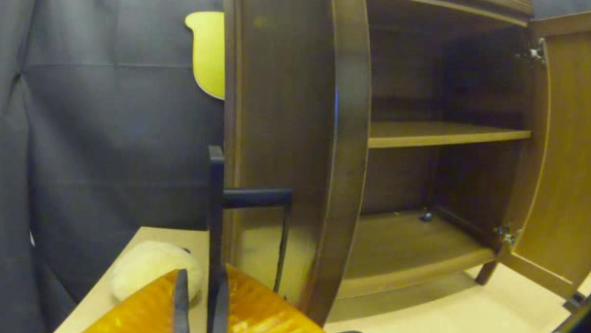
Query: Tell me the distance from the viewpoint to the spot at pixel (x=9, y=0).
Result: 18.2 inches
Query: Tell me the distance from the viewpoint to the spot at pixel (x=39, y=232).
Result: 28.4 inches
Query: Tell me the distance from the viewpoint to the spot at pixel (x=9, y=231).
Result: 22.0 inches
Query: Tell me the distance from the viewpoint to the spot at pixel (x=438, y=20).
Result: 19.5 inches
